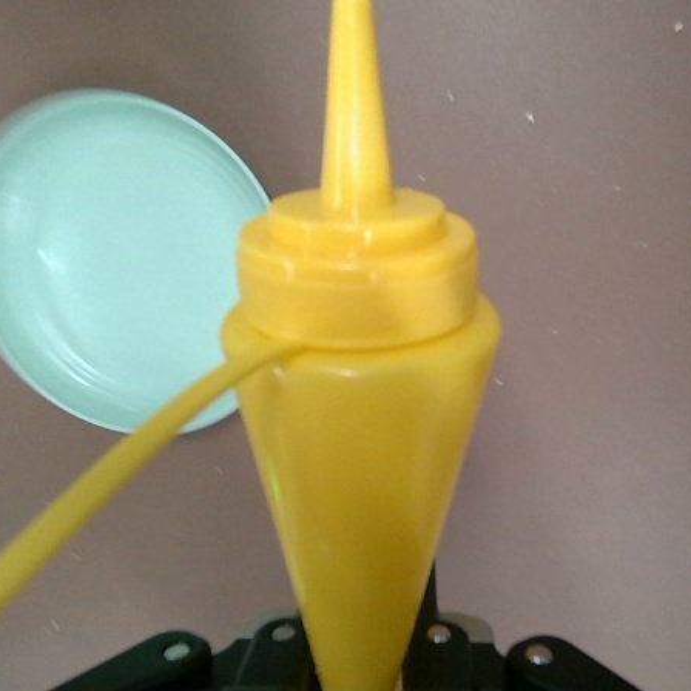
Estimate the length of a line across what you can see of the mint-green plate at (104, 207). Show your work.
Actual size: about 19.5 cm
Opposite edges: (55, 403), (142, 97)
Size in the image = sqrt((142 - 55)^2 + (403 - 97)^2) = 318 px
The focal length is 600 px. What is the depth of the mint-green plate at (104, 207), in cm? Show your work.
Depth = focal length * actual size / size in the image = 600 * 19.5 / 318 = 36.8 cm
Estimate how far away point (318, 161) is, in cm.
34.9
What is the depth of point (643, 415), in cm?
37.7
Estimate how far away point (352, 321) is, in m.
0.081
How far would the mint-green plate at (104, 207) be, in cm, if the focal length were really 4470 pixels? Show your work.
Depth = focal length * actual size / size in the image = 4470 * 19.5 / 318 = 274.1 cm
